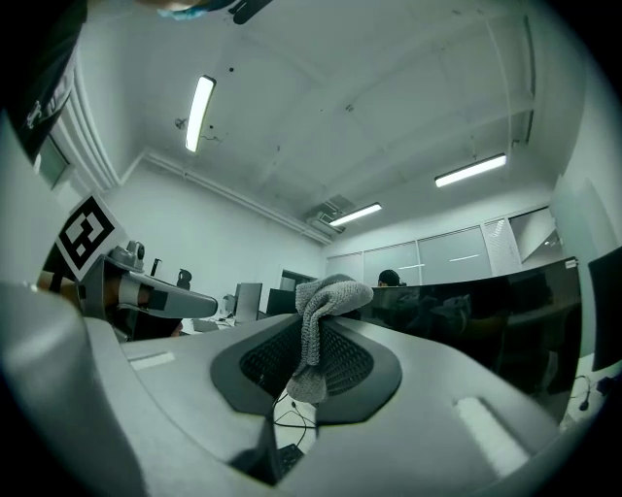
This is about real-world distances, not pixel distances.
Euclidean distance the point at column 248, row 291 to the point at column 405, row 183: 351.7 cm
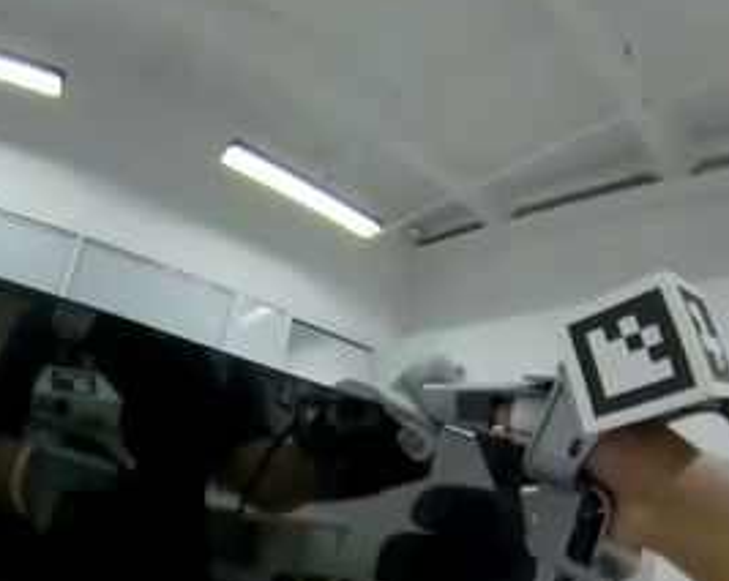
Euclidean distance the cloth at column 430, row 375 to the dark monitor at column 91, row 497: 25.3 cm
